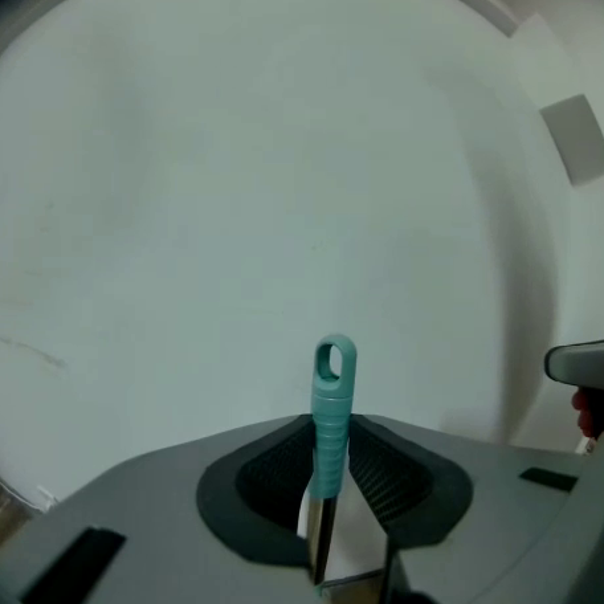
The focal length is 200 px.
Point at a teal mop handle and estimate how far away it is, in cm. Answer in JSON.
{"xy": [333, 390], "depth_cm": 10.1}
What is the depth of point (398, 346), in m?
0.223
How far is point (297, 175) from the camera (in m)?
0.164
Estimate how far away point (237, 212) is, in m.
0.160
